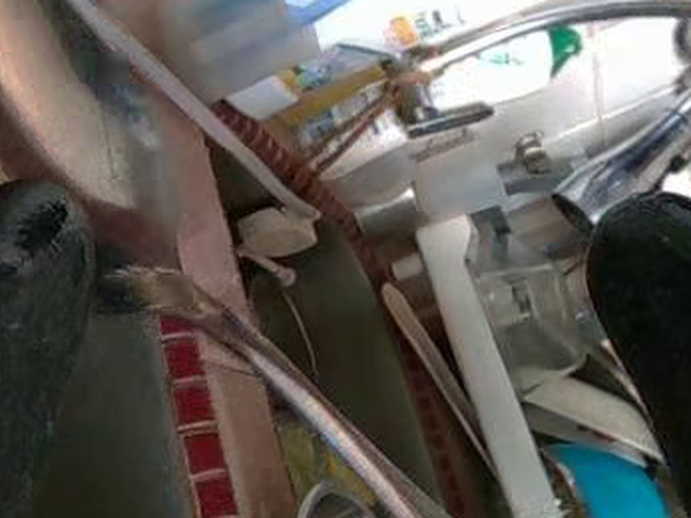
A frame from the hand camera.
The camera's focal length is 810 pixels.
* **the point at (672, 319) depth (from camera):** 8.7 centimeters
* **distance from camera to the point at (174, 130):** 39.1 centimeters
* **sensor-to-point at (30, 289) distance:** 7.9 centimeters
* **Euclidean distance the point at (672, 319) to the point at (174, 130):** 33.4 centimeters
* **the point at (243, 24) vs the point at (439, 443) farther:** The point at (439, 443)
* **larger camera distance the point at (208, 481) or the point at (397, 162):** The point at (397, 162)
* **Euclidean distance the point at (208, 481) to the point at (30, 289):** 25.9 centimeters
